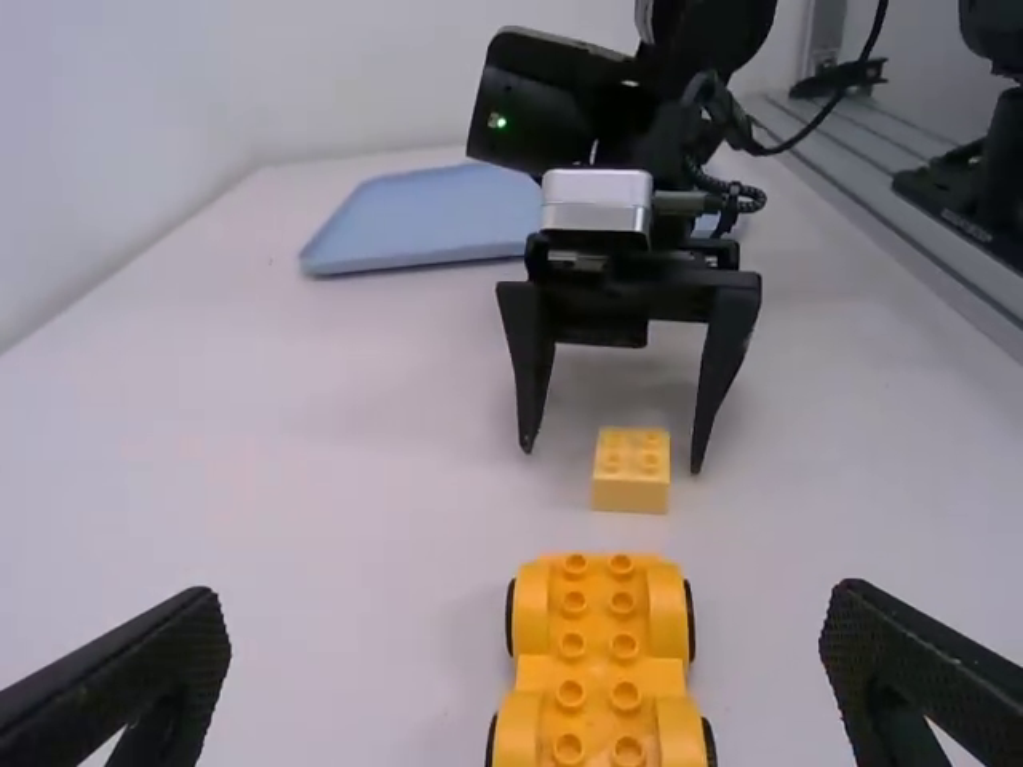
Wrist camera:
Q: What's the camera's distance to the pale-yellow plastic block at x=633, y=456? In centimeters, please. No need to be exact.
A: 27
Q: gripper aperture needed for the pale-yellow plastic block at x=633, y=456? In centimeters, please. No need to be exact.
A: 3
